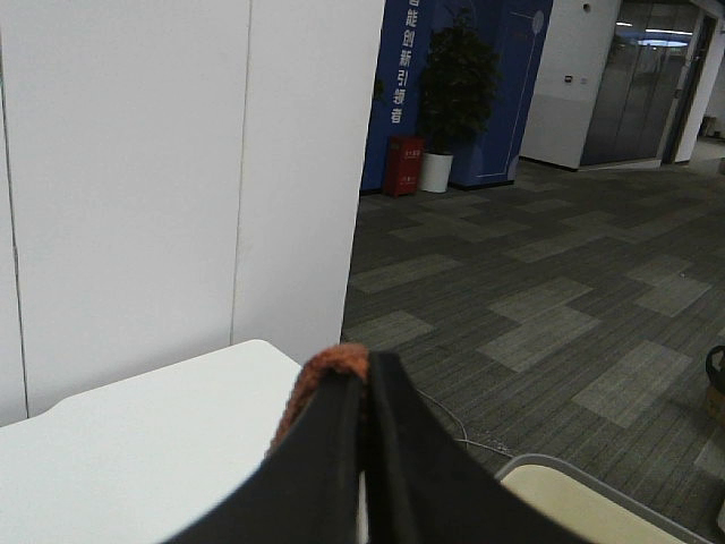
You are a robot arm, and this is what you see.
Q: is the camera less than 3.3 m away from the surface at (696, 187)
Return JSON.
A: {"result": false}
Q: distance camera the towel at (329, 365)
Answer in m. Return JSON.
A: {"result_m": 0.11}
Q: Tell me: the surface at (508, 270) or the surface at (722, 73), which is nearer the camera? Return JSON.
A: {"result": "surface at (508, 270)"}
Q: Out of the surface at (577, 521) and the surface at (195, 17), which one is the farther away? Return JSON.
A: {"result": "surface at (195, 17)"}
